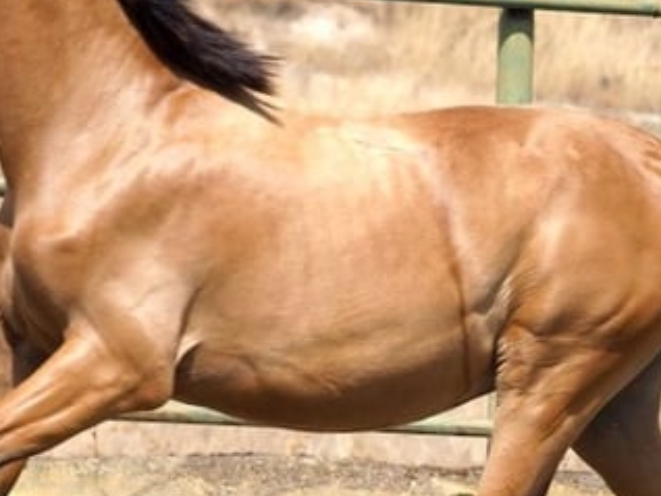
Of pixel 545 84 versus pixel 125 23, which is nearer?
pixel 125 23

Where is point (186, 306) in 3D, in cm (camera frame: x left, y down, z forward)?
(27, 11, 884)

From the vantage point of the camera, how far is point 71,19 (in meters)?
9.24

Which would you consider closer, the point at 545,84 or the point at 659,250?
the point at 659,250

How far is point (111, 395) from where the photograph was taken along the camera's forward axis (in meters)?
8.63

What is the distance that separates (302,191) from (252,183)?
105 mm

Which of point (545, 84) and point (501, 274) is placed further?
point (545, 84)

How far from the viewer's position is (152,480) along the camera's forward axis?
45.1ft

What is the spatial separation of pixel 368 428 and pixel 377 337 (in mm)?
427

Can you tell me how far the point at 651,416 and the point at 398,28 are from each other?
26.0 meters

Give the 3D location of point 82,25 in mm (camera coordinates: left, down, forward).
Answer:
(493, -441, 9251)

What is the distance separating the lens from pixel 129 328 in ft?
28.5

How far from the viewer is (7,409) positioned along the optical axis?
8.57 m

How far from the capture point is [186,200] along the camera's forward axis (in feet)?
29.3

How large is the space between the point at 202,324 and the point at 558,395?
76 cm

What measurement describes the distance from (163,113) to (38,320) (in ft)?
1.65

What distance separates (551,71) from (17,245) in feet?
83.2

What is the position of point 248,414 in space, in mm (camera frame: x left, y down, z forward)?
(162, 327, 9180)

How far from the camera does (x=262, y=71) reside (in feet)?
30.6

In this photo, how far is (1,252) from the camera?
9.21m

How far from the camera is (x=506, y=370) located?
9220 mm
